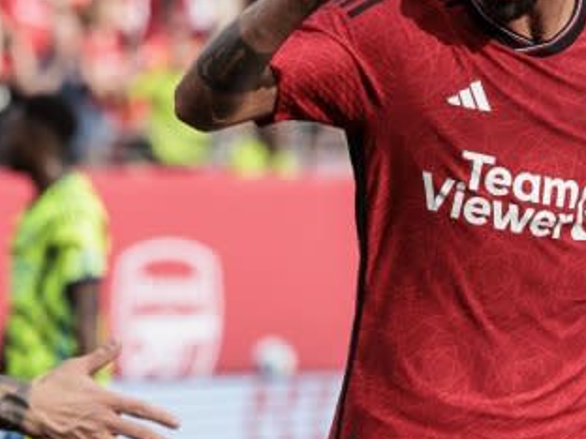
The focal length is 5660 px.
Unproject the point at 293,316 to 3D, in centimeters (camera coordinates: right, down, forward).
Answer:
(1, 71, 4166)

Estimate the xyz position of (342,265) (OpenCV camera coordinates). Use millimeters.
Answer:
(369, 341, 41967)

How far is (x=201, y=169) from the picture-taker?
141 ft

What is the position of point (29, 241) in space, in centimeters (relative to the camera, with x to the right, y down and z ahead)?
(-116, 9, 2482)

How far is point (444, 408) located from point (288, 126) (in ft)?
99.9

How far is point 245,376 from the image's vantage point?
40.3m

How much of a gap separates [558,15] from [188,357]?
26.9 meters

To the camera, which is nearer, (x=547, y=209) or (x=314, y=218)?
(x=547, y=209)

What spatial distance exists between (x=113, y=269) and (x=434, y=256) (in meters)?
26.1

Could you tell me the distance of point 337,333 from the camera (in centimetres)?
4212

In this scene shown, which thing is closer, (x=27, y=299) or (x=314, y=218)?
(x=27, y=299)

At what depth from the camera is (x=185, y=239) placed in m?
40.3

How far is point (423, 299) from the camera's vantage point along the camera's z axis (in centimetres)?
1317

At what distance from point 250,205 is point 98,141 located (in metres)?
1.96

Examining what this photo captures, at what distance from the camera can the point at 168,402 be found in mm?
36036

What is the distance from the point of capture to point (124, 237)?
39446 mm

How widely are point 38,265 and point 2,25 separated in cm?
1851

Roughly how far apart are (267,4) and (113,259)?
2717cm

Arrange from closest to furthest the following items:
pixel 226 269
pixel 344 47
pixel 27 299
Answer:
1. pixel 344 47
2. pixel 27 299
3. pixel 226 269

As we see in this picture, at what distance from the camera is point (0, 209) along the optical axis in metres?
38.7

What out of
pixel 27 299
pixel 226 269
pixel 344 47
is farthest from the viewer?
pixel 226 269

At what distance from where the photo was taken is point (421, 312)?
13.2 m
